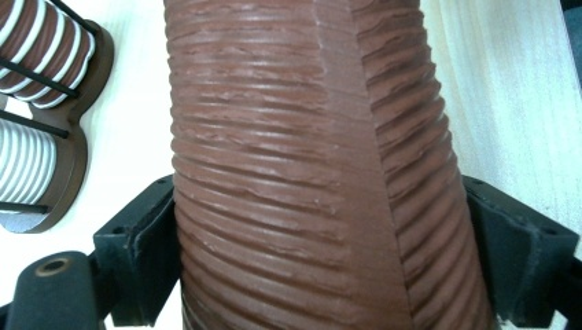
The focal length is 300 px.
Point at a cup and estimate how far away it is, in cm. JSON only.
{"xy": [295, 171], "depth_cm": 5.4}
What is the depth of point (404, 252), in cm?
5.4
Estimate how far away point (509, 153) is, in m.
0.141
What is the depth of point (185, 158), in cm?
6.7
